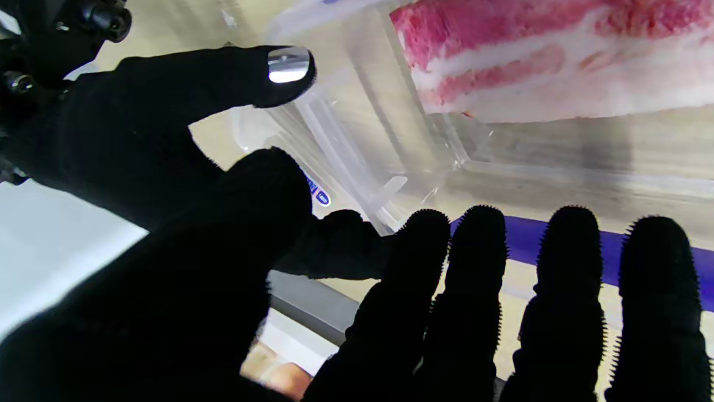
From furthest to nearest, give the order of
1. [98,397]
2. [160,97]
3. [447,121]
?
[447,121]
[160,97]
[98,397]

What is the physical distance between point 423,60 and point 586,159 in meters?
0.089

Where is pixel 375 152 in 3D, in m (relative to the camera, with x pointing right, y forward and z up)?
(0.014, 0.274, 0.033)

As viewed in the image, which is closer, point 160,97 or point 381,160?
point 160,97

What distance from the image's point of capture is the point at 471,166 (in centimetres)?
23.2

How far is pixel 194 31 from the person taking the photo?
0.345 meters

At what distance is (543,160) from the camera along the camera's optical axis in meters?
0.195

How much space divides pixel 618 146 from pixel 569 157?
0.023 metres

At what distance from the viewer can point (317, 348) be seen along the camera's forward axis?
60.7 centimetres

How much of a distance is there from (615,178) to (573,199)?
0.086 ft

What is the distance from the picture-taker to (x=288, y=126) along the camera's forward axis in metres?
0.324

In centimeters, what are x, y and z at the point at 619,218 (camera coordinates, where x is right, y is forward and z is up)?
(13.0, 18.7, -0.9)

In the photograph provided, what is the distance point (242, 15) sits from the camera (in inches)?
11.30

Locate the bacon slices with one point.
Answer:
[617,29]

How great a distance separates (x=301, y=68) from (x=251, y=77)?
0.018 metres

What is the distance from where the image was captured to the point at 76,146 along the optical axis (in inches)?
6.16

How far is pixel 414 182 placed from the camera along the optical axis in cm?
26.9

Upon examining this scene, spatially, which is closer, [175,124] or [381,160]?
[175,124]
